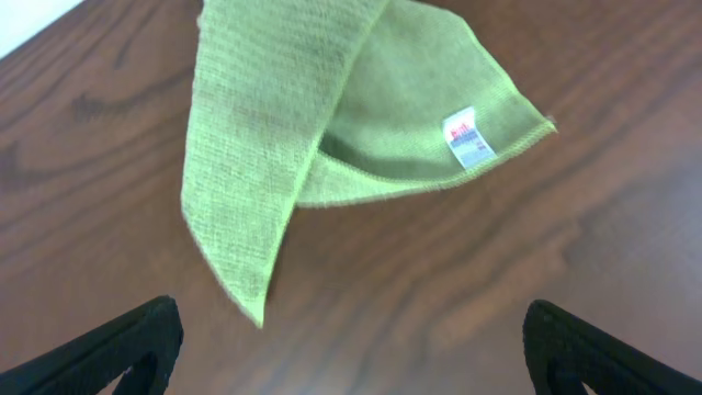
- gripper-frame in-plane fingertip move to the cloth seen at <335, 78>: left by 1cm and up by 5cm
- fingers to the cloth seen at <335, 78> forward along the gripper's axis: 15cm
